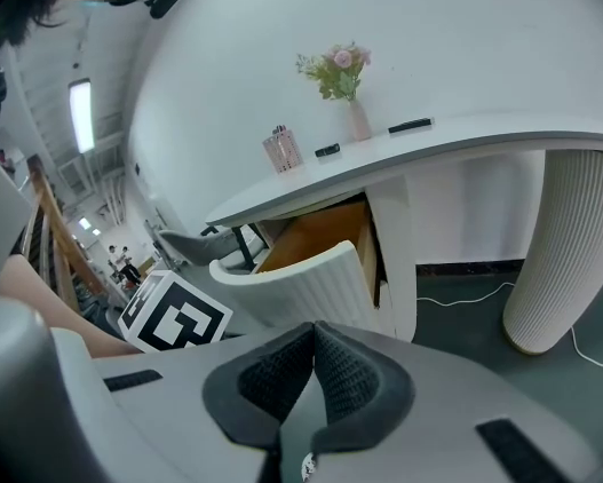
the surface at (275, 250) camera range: 16.0 inches.
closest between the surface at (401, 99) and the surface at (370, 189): The surface at (370, 189).
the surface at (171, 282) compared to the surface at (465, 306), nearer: The surface at (171, 282).
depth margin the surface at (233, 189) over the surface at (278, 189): 40.0 inches.
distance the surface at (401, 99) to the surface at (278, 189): 25.9 inches.
